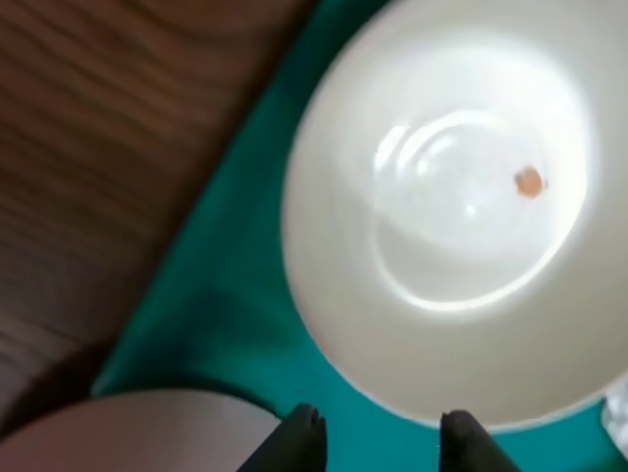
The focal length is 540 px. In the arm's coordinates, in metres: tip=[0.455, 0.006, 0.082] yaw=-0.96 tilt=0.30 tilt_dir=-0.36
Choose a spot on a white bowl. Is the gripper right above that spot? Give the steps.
White bowl: at (507, 190)
Going straight down, the gripper lands at: (314, 271)
Offset right in the image ≈ 0.059 m
Offset up in the image ≈ 0.027 m
Image right, in the arm's axes = (cos(yaw), sin(yaw)) = (cos(-0.96), sin(-0.96)) = (0.574, -0.819)
Image up, in the arm's axes = (-sin(yaw), cos(yaw)) = (0.819, 0.574)
Move = offset right · image right + offset up · image up = 0.059 · (0.574, -0.819) + 0.027 · (0.819, 0.574) = (0.056, -0.033) m
New position = tip + move = (0.455, 0.006) + (0.056, -0.033) = (0.511, -0.027) m
Distance to move = √(0.056² + (-0.033)²) = 0.065 m
Lined up (within 0.02 m)? 0.065 ≥ 0.02, so no
